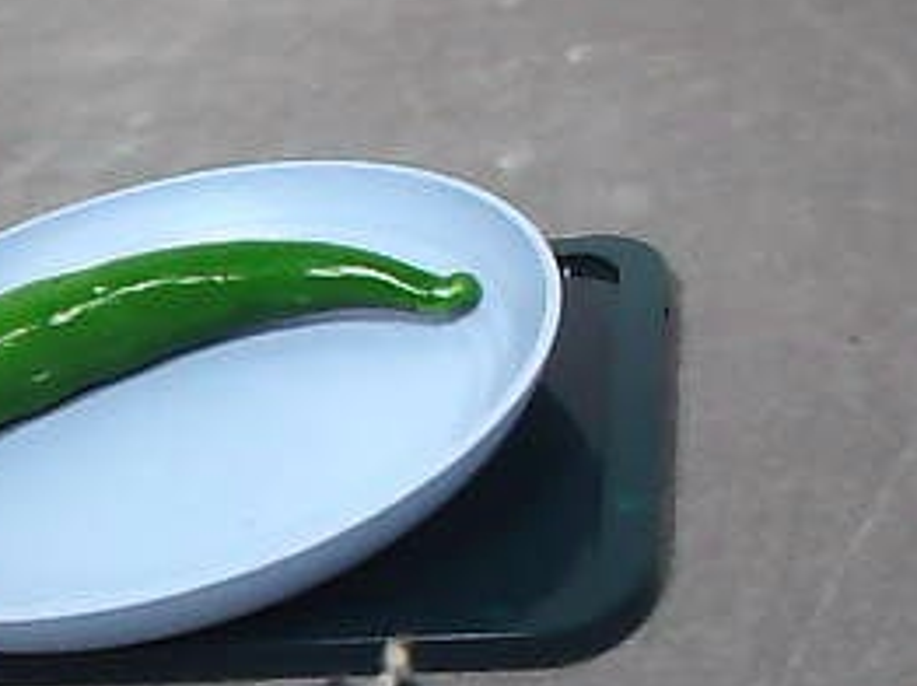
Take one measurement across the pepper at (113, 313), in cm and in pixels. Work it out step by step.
True size ≈ 3.1 cm
Edge pixels: (99, 262), (130, 374)
Size in pixels = sqrt((130 - 99)^2 + (374 - 262)^2) = 116 px
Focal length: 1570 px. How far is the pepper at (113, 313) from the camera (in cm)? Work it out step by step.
Distance = focal length * true size / size in pixels = 1570 * 3.1 / 116 = 42.0 cm
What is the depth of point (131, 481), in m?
0.38
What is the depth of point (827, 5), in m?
0.56
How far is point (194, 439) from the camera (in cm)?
39.5
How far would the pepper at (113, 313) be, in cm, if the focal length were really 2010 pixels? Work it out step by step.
Distance = focal length * true size / size in pixels = 2010 * 3.1 / 116 = 53.7 cm
